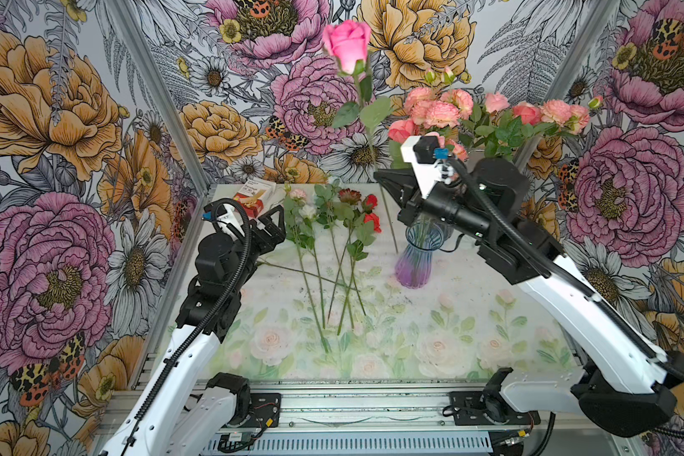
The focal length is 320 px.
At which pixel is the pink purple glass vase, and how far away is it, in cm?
(413, 267), 87.0 cm
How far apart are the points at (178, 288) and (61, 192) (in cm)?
44.3
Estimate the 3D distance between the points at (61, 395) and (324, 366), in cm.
55.0
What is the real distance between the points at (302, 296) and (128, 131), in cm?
65.3
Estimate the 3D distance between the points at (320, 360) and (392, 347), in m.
0.195
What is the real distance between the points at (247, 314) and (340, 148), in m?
0.637
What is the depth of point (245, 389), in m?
0.671
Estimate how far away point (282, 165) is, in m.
1.208
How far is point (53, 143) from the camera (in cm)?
62.0
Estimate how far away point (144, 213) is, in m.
0.906
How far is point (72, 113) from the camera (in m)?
0.665
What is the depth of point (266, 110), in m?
1.028
